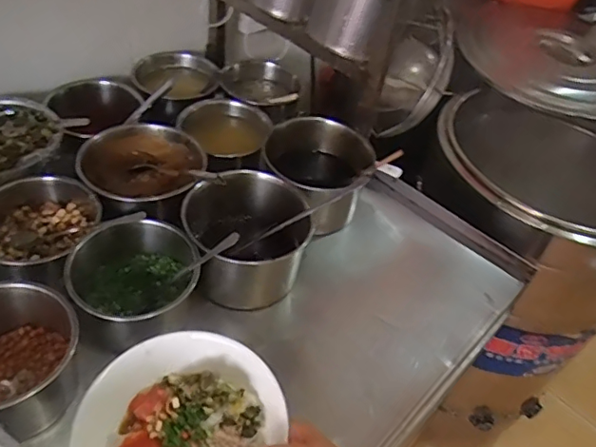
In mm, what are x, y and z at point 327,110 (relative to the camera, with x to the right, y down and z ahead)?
(73, -278, 1306)

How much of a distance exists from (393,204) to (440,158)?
0.138 meters

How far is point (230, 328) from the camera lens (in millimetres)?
673

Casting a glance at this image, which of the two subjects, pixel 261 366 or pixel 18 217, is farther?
pixel 18 217

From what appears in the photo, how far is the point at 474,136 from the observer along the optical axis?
1.098m

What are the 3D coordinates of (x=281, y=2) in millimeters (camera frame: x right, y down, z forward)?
(-24, -333, 799)

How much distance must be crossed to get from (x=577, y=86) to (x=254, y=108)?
0.637 metres

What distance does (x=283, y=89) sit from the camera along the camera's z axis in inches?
36.13

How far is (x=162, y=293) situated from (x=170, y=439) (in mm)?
187

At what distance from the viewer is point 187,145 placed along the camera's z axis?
73.9cm

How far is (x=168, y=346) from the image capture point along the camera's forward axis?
545 millimetres

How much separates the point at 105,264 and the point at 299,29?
428mm

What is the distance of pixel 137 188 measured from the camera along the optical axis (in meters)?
0.693

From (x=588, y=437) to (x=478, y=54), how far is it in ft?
3.395

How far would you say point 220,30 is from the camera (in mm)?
918

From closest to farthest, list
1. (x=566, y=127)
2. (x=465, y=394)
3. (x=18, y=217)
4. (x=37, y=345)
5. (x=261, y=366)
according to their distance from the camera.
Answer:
(x=261, y=366) < (x=37, y=345) < (x=18, y=217) < (x=566, y=127) < (x=465, y=394)

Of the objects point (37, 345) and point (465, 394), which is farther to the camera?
point (465, 394)

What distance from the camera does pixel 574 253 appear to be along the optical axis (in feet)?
2.611

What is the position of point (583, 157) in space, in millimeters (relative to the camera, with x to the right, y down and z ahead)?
(549, -127, 1015)

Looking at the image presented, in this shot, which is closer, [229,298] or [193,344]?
[193,344]

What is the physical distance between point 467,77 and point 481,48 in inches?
2.43

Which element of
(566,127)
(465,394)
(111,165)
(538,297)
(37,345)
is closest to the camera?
(37,345)

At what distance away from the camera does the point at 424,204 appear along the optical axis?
82.5cm
